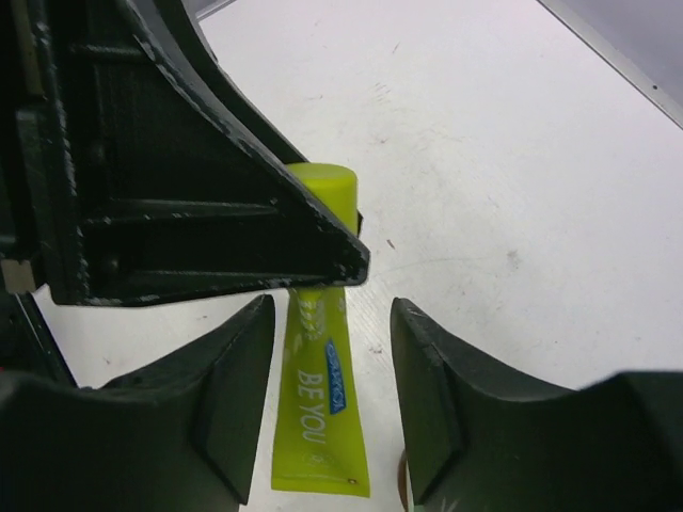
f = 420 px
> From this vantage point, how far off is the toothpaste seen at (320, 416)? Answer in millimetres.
161
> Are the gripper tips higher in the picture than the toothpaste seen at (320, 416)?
yes
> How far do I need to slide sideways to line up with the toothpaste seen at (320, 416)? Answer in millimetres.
left by 4
